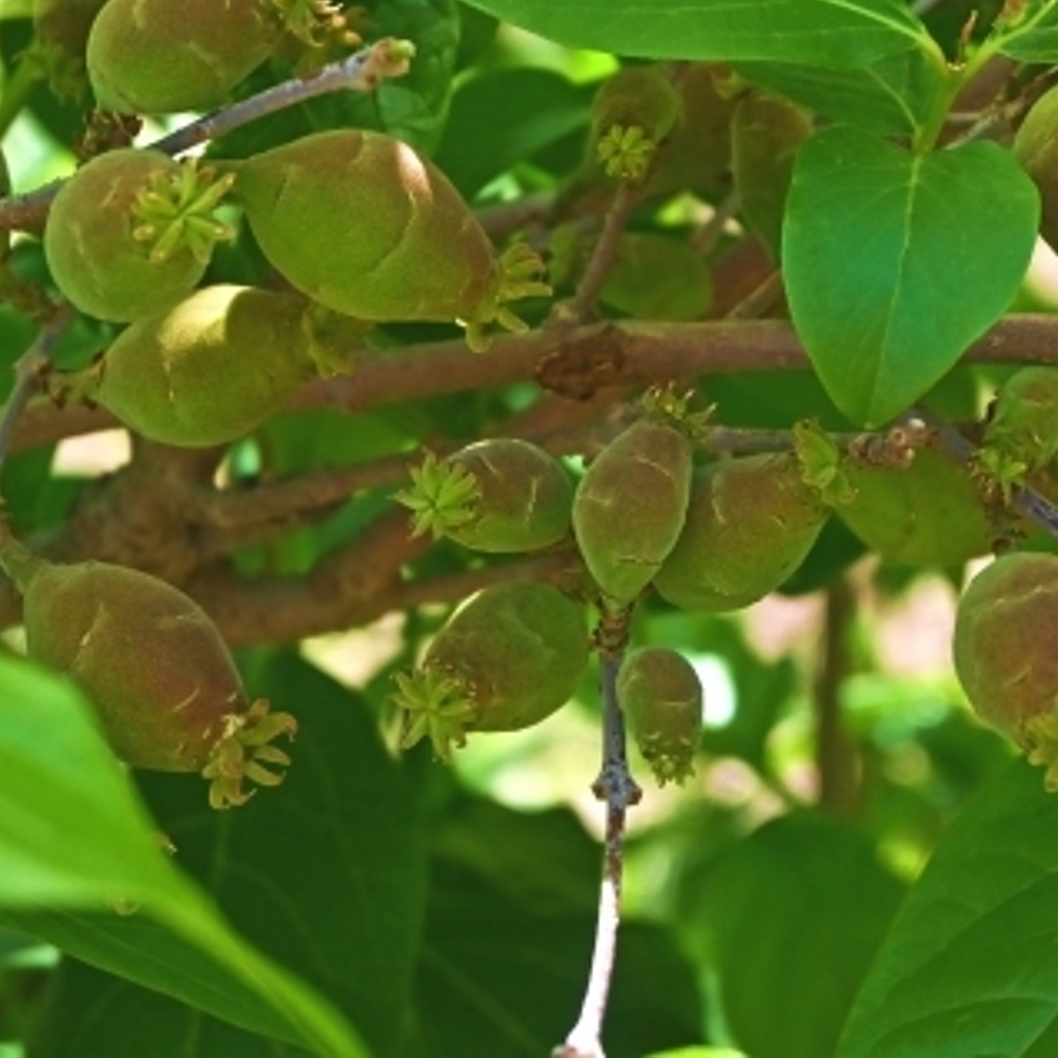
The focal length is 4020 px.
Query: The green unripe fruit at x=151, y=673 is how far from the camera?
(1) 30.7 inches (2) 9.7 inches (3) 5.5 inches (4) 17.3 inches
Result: 4
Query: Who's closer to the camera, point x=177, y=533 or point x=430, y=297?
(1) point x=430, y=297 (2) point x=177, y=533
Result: 1
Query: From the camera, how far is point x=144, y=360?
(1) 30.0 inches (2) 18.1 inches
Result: 2
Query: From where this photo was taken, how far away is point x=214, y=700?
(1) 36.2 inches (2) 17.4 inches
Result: 2
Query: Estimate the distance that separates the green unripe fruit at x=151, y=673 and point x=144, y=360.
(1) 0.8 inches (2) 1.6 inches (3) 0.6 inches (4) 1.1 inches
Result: 2
